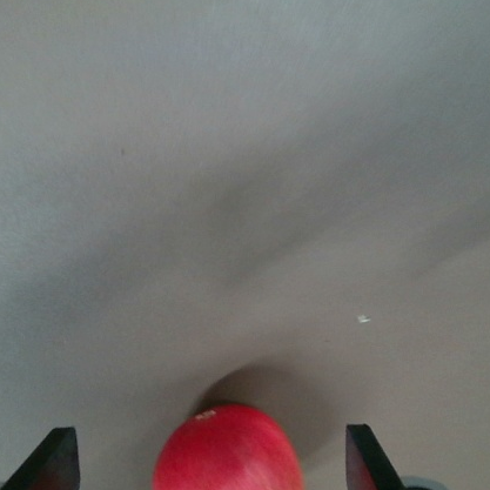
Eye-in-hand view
<question>please estimate depth for the pomegranate at (x=228, y=478)
Reply in plain English.</question>
<answer>The pomegranate at (x=228, y=478) sits about 22.2 cm away.</answer>
<question>Alignment to the pomegranate at (x=228, y=478), two components please: lateral and vertical. Reply in plain English.</question>
<answer>Move 0.4 cm to the right and 5.0 cm down to align with the pomegranate at (x=228, y=478).</answer>
